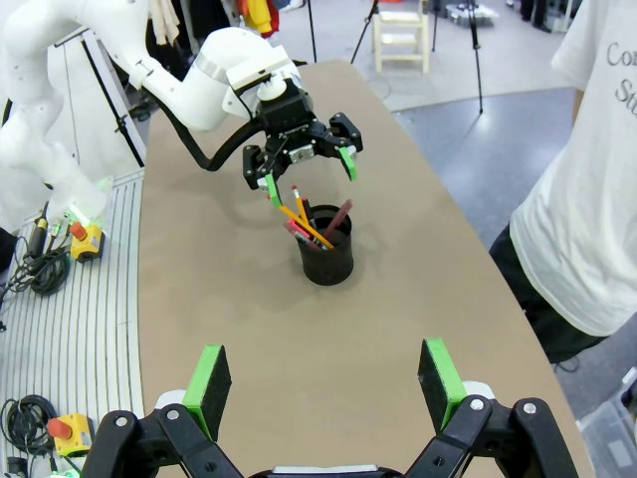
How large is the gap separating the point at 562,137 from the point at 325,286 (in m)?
2.418

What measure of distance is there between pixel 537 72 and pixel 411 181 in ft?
9.890

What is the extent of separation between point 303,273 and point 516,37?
401.8 cm

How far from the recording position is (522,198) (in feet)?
5.908

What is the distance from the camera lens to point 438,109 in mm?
2310

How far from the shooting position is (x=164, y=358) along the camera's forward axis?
1.717ft

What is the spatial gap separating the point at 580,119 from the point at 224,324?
0.654m

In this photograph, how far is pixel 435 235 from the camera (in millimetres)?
596

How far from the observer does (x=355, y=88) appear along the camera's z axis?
2.899ft

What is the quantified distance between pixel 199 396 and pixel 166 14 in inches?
80.17

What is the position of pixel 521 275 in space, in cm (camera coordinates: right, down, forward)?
(43.6, 5.4, 70.0)

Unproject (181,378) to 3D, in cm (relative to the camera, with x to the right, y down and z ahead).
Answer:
(-21.0, 19.6, 50.1)

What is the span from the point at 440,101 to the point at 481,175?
78.7 centimetres

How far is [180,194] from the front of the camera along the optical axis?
727 millimetres

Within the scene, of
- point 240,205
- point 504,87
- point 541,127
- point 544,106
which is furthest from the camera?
point 504,87

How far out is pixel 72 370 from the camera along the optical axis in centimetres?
65.8

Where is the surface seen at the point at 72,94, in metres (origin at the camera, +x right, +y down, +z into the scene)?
(-1.191, -0.752, 1.338)

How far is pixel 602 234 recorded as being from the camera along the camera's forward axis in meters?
0.441

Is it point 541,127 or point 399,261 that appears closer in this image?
point 399,261

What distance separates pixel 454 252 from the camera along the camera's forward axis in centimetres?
57.3

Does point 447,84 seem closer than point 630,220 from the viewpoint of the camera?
No

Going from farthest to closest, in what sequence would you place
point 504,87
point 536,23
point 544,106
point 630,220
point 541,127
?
point 536,23 > point 504,87 > point 544,106 > point 541,127 > point 630,220

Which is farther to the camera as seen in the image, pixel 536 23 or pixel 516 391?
pixel 536 23
